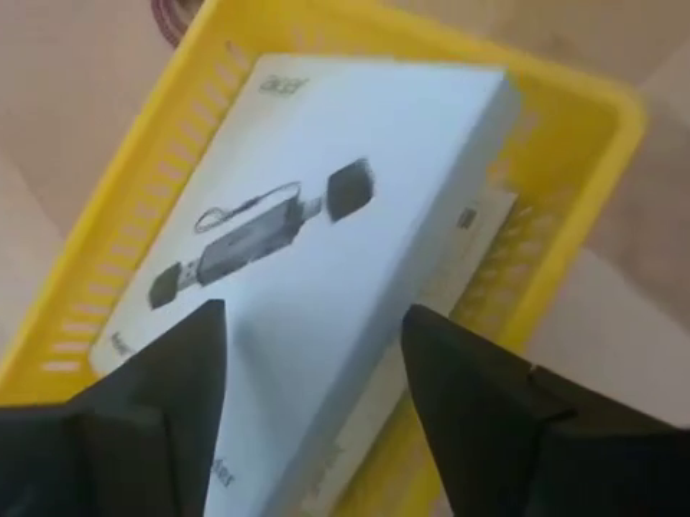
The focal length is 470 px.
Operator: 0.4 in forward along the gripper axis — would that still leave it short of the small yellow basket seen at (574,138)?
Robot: Yes
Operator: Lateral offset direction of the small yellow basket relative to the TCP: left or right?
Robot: Relative to my fingers, the small yellow basket is on my right.
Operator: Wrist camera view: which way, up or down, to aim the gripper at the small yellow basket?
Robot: To point right at the small yellow basket, the image-frame shift for the gripper is up.
